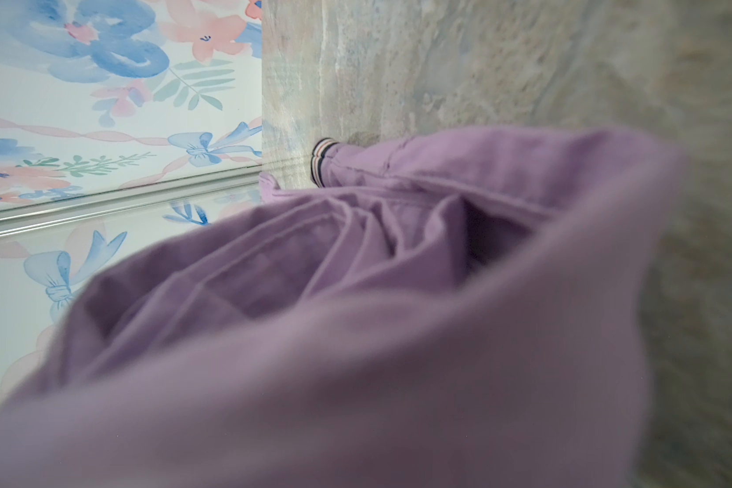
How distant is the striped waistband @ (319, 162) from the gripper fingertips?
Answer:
The striped waistband @ (319, 162) is 0.125 m away.
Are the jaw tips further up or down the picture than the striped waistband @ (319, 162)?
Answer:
The jaw tips are further down in the picture.
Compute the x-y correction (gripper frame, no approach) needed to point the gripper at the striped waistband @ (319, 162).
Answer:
Shift 0.046 m to the left and 0.063 m up.
